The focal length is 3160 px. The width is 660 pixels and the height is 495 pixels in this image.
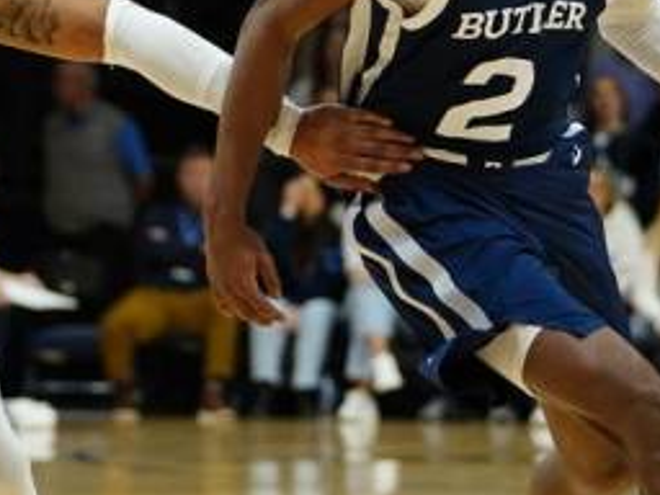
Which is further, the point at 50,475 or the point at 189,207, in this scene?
the point at 189,207

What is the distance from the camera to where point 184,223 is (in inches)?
634

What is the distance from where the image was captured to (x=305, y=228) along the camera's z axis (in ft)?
51.7

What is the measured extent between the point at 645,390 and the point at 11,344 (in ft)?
36.1

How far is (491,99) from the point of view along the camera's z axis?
5815mm

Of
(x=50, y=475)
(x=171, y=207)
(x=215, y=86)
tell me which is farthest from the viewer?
(x=171, y=207)

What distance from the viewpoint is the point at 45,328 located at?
1631 cm

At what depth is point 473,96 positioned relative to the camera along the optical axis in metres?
5.81

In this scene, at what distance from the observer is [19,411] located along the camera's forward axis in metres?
14.9

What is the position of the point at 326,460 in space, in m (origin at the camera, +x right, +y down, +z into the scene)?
(-0.02, 0.87, 12.88)

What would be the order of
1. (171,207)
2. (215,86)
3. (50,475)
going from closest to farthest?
(215,86) < (50,475) < (171,207)

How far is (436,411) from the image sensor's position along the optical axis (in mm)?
15927

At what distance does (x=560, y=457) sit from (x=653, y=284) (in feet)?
29.9

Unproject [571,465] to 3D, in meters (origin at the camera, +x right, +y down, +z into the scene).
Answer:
(0.45, 0.40, 5.85)

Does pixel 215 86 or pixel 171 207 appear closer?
pixel 215 86

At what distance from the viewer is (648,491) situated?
5268 mm

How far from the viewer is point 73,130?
16601 mm

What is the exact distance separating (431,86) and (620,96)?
32.6ft

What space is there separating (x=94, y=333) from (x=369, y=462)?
12.7 ft

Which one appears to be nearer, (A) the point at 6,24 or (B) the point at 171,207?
(A) the point at 6,24

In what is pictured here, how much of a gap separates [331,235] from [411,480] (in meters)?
4.20

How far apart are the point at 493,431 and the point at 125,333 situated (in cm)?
225

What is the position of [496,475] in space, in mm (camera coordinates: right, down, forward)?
(638, 875, 12132)
